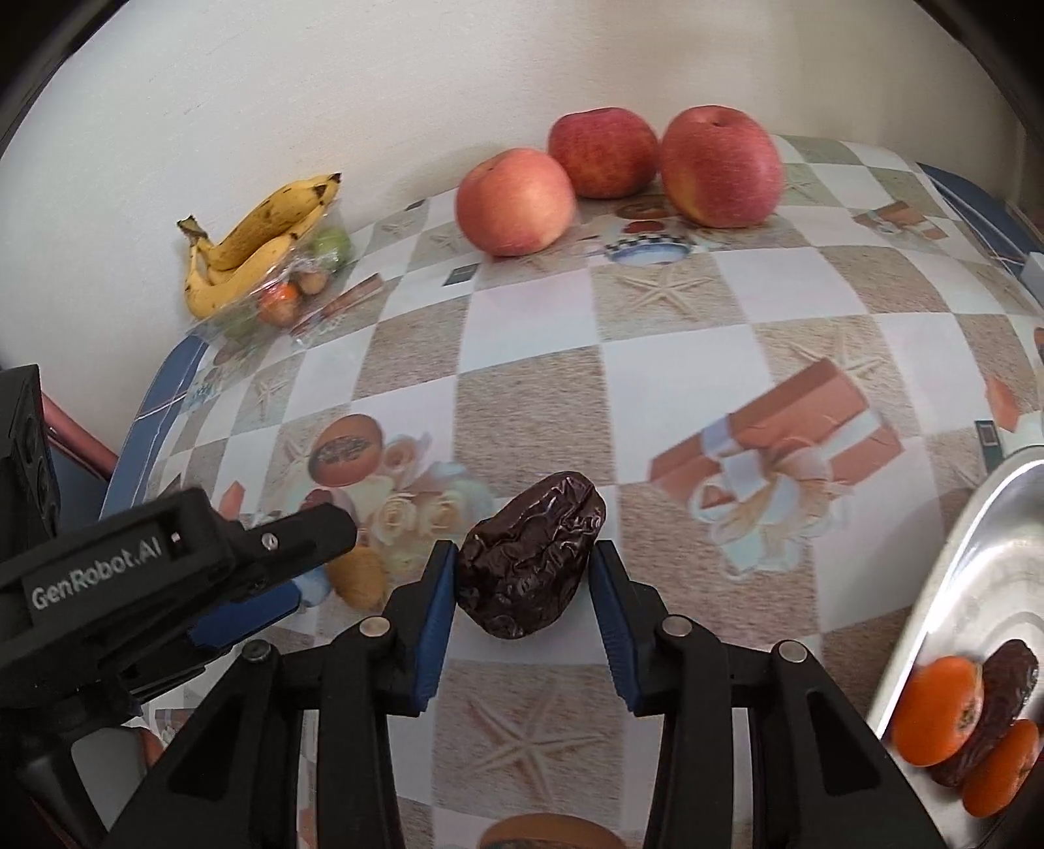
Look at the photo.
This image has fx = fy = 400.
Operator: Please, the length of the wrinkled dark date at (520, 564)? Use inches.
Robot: 2.0
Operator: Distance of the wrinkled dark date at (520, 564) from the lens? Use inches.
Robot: 4.1
